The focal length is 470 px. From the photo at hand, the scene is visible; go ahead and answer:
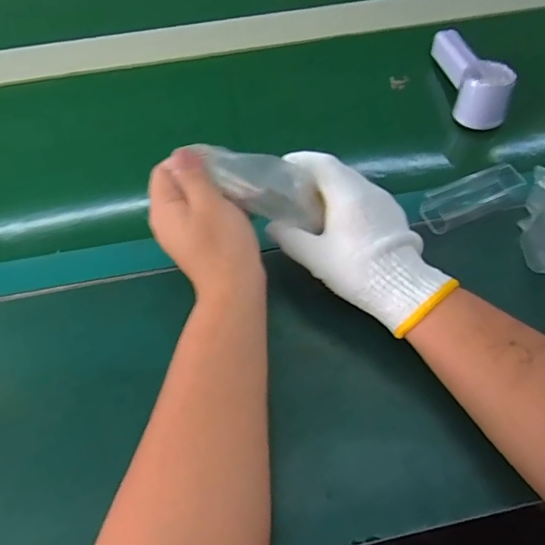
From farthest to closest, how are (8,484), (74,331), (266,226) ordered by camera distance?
(74,331)
(8,484)
(266,226)

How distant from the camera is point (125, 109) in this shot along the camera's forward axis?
0.753m

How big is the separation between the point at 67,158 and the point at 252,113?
318 millimetres

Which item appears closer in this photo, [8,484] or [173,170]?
[173,170]

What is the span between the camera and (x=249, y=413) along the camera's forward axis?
1.132 feet

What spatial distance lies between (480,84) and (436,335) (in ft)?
0.985

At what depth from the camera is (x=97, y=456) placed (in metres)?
0.542

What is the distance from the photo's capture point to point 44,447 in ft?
1.719

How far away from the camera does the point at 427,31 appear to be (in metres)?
0.571

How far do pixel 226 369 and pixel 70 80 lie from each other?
1.981 ft

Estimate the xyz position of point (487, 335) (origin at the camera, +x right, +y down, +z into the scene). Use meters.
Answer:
(0.156, 0.046, 0.336)

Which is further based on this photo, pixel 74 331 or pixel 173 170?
pixel 74 331

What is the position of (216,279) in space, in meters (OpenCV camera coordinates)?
(-0.041, 0.005, 0.349)

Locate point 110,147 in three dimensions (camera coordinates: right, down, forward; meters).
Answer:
(-0.268, -0.208, 0.778)

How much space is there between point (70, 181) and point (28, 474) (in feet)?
1.517

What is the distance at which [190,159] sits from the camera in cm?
38.5

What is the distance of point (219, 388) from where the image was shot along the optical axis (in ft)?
1.106

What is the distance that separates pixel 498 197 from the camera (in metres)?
0.482

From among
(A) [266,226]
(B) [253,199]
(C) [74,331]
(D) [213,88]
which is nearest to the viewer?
(B) [253,199]

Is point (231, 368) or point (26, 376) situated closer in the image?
point (231, 368)

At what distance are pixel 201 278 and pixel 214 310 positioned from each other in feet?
0.091

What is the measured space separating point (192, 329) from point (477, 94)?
0.395 meters

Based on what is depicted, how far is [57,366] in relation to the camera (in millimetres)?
548
